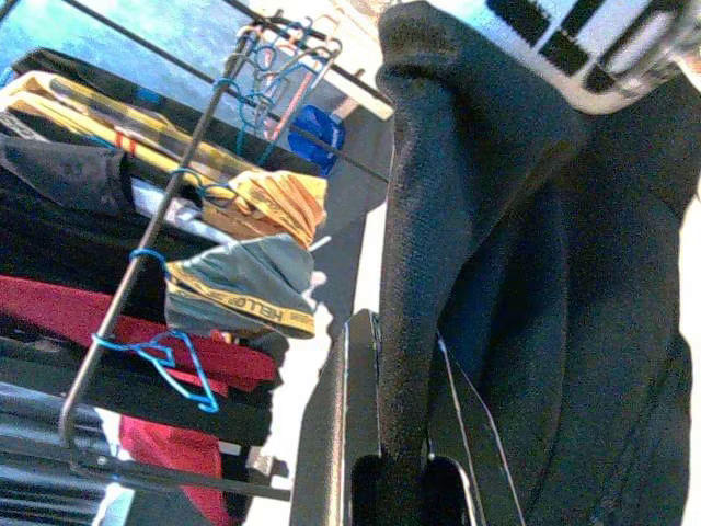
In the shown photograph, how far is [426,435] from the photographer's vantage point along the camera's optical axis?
0.215 feet

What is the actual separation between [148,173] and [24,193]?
0.210 metres

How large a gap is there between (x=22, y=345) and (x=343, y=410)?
0.834 metres

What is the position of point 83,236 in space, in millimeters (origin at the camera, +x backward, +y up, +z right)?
(-794, 45, -490)

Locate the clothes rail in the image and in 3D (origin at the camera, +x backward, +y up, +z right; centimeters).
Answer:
[128,281], at (-71.3, -3.3, -36.6)

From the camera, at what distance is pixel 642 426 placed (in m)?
0.120

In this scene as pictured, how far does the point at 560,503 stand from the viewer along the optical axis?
0.097 meters

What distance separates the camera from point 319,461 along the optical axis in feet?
0.206

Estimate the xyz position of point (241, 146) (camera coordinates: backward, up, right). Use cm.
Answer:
(-100.3, 26.1, -25.6)

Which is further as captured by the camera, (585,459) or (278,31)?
(278,31)

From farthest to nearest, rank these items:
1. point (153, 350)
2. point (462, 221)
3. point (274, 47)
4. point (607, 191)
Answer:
point (274, 47) > point (153, 350) > point (607, 191) > point (462, 221)

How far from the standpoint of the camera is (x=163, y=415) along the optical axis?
0.719 m

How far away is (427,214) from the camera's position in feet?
0.238

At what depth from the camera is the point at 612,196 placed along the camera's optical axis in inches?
4.93

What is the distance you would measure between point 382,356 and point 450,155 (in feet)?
0.121

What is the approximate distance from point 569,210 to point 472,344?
0.179ft

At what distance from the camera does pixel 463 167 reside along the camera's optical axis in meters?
0.082

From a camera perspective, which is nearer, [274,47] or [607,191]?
[607,191]
